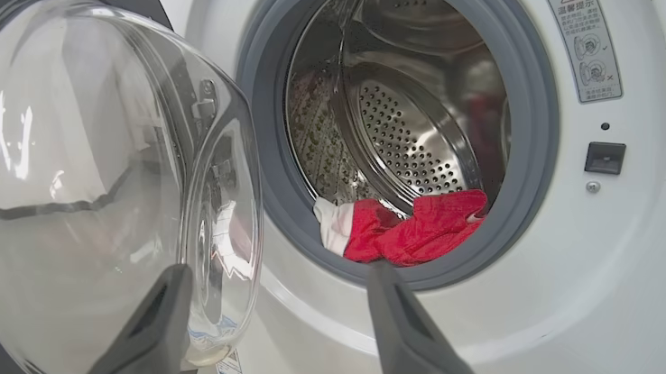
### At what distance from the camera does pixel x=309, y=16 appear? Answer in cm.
51.3 cm

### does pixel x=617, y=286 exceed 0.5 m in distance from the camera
No

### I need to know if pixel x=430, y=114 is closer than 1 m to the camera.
Yes

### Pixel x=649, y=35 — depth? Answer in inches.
12.1 in

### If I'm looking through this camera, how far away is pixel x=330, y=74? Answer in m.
0.828 m

